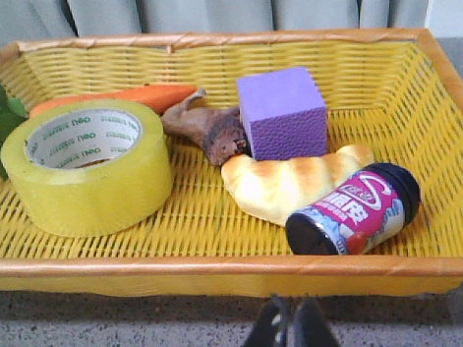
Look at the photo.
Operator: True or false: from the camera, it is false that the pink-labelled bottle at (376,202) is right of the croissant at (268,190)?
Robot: false
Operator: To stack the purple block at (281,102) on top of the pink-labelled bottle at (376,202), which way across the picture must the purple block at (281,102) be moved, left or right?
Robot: right
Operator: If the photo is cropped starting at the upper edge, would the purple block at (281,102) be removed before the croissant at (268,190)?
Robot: yes
